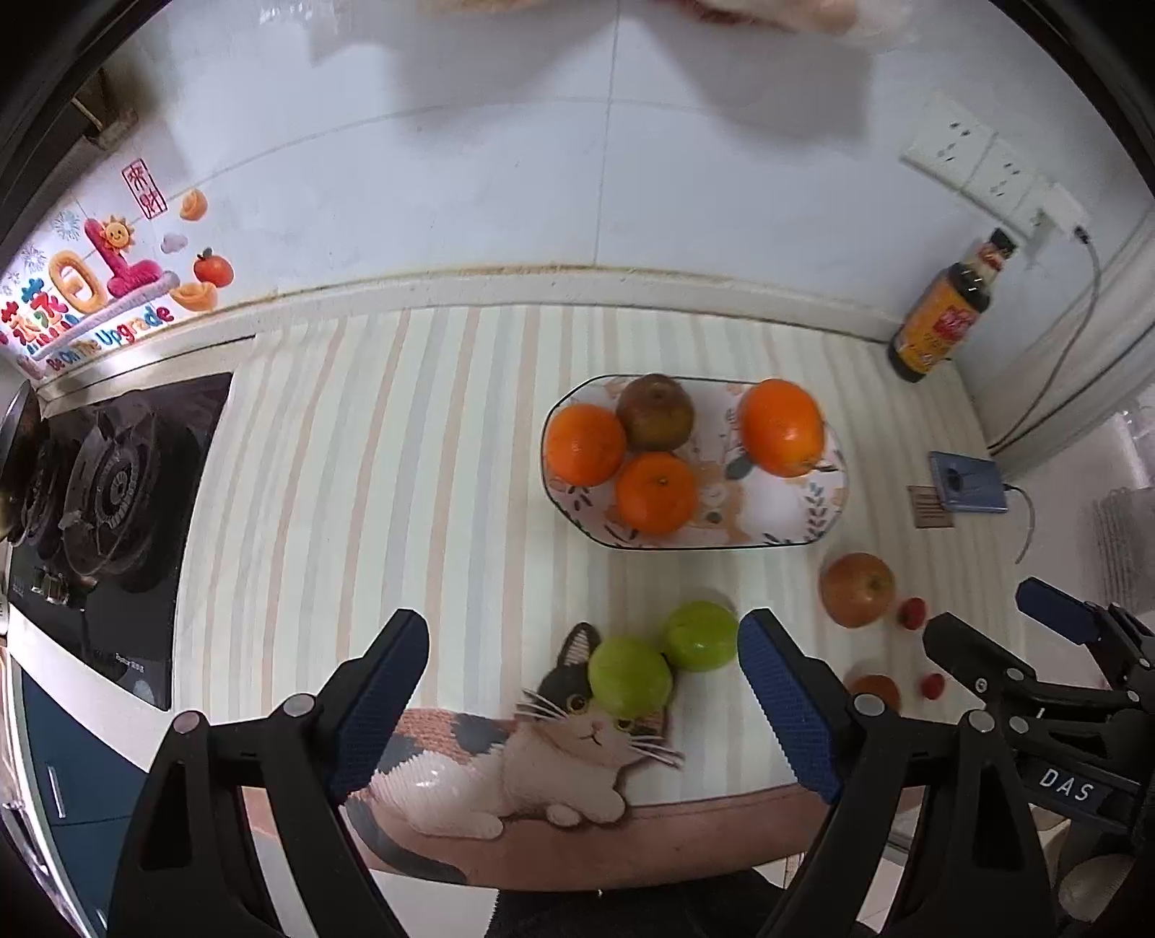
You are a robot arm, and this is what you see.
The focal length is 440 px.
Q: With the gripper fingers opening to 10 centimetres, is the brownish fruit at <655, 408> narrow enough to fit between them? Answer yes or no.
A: yes
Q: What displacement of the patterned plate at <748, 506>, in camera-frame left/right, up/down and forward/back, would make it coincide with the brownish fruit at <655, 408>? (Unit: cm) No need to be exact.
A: left: 9 centimetres, up: 8 centimetres, back: 3 centimetres
